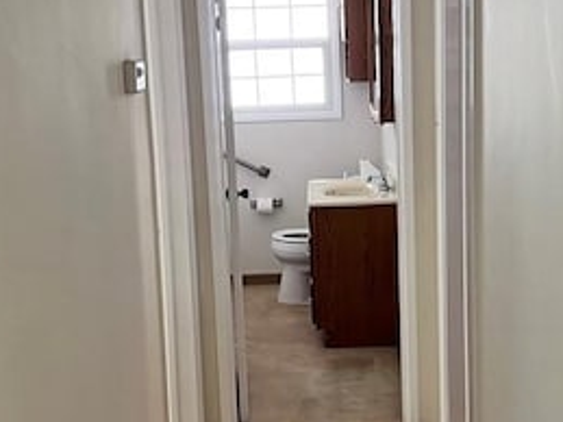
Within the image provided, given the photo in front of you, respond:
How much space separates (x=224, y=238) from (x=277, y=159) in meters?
2.53

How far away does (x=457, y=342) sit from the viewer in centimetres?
375

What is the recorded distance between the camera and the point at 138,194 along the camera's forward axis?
2.76m

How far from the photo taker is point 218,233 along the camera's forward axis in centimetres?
387

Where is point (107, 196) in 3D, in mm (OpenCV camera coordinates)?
(-399, -32, 2369)

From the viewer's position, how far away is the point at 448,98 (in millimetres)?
3602

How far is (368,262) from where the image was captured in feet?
16.2

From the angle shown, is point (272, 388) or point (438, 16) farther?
point (272, 388)

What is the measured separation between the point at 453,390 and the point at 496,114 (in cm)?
155

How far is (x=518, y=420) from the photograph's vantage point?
234 centimetres

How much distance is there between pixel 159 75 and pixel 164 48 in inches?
3.7

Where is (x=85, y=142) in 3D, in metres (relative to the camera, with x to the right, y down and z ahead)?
(-0.41, -0.14, 2.18)

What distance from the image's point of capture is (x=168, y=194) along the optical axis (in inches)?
148

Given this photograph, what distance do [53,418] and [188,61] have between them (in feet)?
6.79

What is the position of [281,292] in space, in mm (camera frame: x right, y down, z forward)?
(3, 491, 6140)

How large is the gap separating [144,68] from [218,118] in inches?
35.3

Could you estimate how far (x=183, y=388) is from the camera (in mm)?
3868

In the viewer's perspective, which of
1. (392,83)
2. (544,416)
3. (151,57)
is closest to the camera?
(544,416)

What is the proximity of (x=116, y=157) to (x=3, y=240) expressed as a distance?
2.99 ft

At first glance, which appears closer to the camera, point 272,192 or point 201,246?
point 201,246

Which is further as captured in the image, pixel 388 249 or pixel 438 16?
pixel 388 249

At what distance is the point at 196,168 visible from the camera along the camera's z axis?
3.79 m

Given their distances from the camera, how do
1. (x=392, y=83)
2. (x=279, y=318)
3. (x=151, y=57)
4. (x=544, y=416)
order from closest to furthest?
(x=544, y=416), (x=151, y=57), (x=392, y=83), (x=279, y=318)
